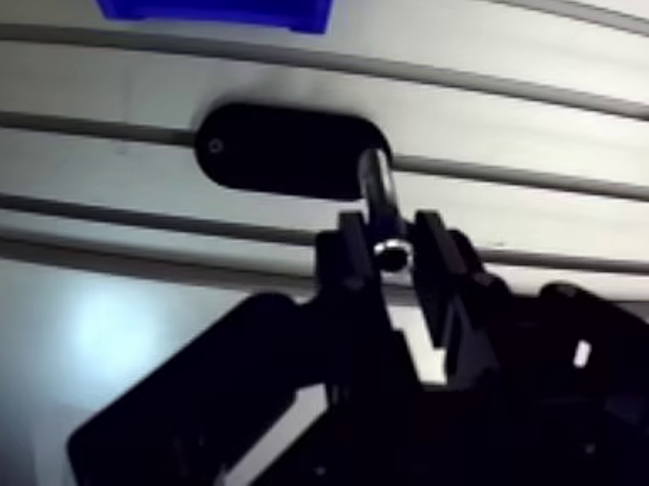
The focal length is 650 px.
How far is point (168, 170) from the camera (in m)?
0.35
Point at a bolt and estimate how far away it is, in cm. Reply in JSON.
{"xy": [380, 190], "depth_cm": 19.0}
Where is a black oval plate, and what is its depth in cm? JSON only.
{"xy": [273, 148], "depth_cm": 33.1}
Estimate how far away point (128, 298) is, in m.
0.36
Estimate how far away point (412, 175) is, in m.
0.35
